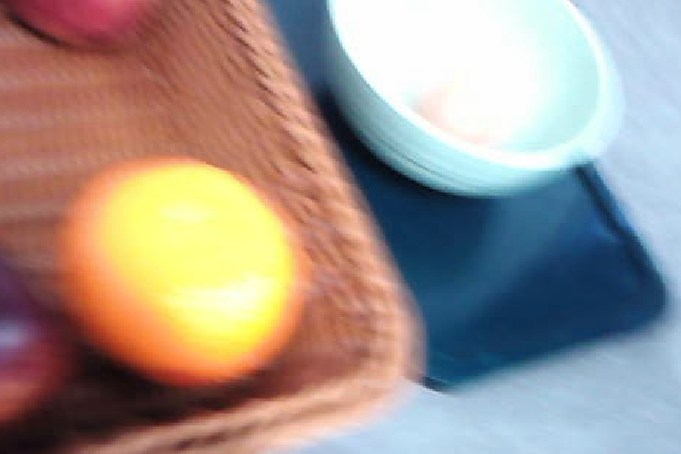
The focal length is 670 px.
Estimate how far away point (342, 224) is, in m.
0.240
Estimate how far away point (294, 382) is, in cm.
23.4
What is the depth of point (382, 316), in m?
0.224
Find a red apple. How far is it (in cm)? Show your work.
Location: (83, 11)
Opposite edges: (12, 11), (152, 11)
Apparent size = 152 - 12 = 140 px
Actual size: about 5.7 cm
Depth = focal length * actual size / apparent size = 670 * 5.7 / 140 = 27.3 cm
